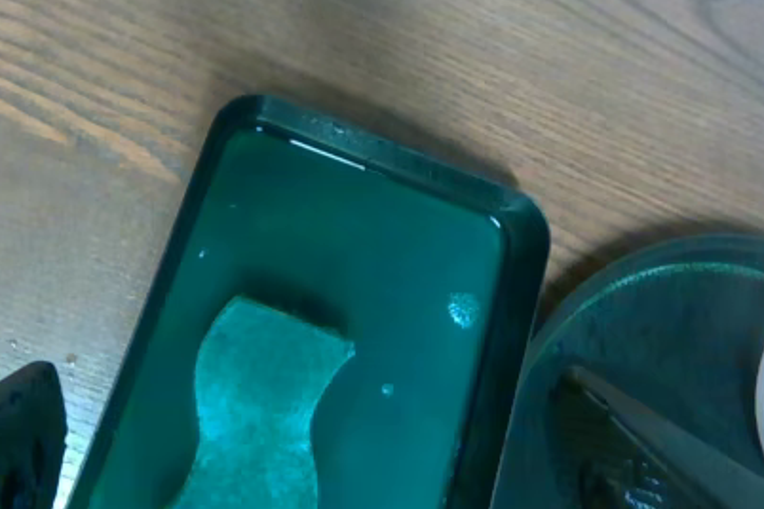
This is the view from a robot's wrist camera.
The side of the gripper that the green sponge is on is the left.
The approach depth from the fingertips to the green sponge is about 15.6 centimetres.
